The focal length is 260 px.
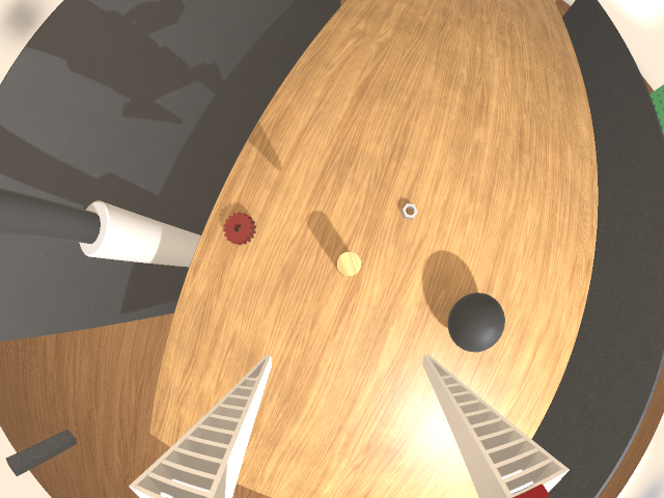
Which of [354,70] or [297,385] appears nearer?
[297,385]

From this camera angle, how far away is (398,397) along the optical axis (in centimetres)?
27.5

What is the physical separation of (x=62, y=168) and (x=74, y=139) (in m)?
0.055

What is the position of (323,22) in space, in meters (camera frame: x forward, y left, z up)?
(0.936, 0.043, 1.105)

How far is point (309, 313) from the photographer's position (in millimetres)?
289

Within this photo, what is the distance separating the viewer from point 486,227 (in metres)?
0.296

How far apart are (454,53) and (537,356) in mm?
507

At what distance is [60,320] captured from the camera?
329 mm

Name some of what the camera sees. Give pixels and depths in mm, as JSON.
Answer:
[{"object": "gear", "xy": [236, 225], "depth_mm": 291}, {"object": "nut", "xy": [413, 210], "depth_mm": 295}, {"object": "cylinder", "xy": [349, 264], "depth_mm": 248}, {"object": "ball", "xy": [476, 322], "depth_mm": 224}]

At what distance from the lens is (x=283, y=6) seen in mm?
620

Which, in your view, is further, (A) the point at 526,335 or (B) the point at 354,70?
(B) the point at 354,70

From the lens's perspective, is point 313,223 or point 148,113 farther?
point 148,113

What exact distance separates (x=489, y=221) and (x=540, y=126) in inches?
9.18

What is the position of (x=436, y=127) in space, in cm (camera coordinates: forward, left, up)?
(31.2, -14.3, 16.7)

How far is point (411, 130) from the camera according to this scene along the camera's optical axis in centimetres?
31.1

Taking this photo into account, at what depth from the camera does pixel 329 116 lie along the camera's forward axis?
315 mm

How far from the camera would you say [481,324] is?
22.1cm

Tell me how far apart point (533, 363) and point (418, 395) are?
0.186m
